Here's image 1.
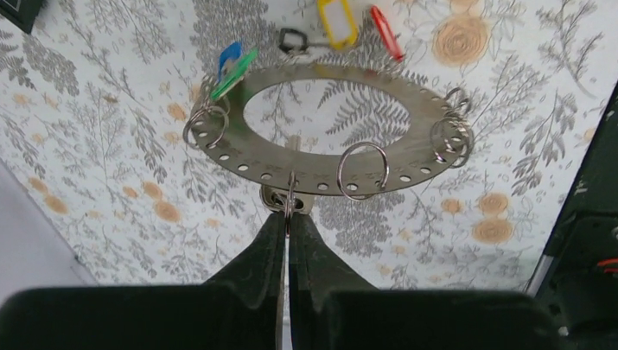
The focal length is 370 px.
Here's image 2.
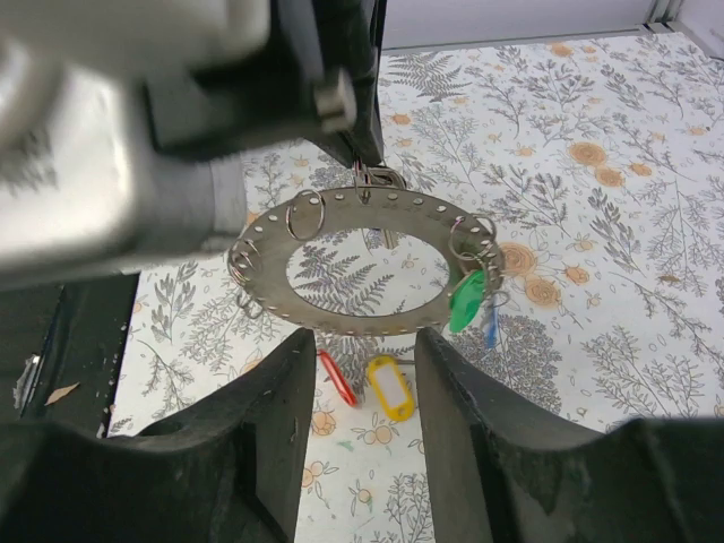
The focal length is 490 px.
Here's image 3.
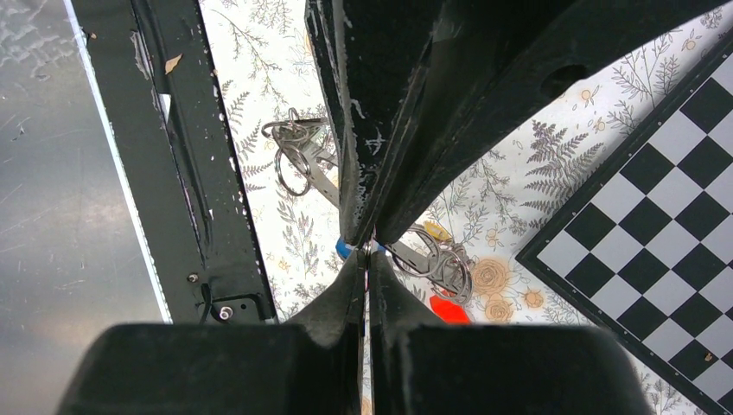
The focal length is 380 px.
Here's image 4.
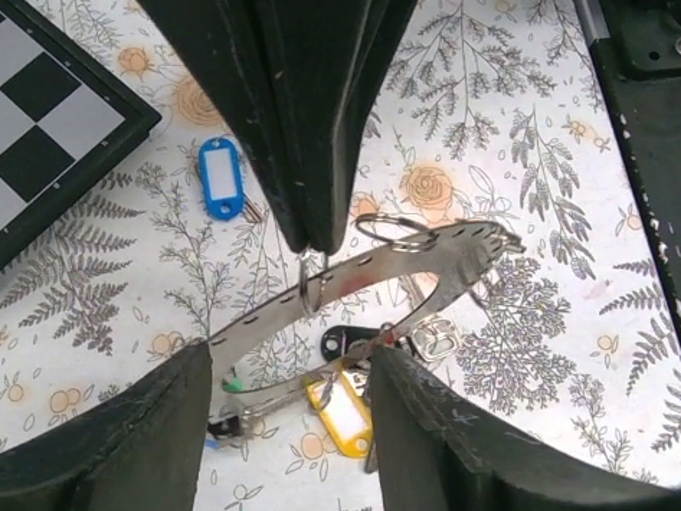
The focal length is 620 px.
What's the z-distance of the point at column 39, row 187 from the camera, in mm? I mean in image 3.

405 mm.

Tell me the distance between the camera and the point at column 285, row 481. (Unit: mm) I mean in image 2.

97 mm.

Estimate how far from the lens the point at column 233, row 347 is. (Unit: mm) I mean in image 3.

33 mm.

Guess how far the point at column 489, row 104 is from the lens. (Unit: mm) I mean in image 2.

589 mm.

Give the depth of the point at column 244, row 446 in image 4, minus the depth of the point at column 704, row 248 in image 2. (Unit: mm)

-136 mm.

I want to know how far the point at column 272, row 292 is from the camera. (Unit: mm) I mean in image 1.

70 mm.

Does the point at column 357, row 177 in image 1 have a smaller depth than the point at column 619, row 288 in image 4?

Yes.

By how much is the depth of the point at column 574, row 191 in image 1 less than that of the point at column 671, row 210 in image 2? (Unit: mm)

123 mm.

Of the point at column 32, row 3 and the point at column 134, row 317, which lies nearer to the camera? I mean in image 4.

The point at column 134, row 317.

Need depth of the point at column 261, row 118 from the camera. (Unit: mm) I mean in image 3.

376 mm.

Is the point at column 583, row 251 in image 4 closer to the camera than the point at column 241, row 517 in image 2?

No.

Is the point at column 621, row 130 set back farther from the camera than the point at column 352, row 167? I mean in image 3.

Yes.

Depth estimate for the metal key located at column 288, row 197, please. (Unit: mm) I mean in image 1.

139 mm.

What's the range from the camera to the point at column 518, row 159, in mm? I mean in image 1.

340 mm.

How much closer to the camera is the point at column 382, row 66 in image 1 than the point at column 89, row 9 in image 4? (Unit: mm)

84 mm.

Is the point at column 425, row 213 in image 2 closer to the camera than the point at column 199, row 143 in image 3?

Yes.

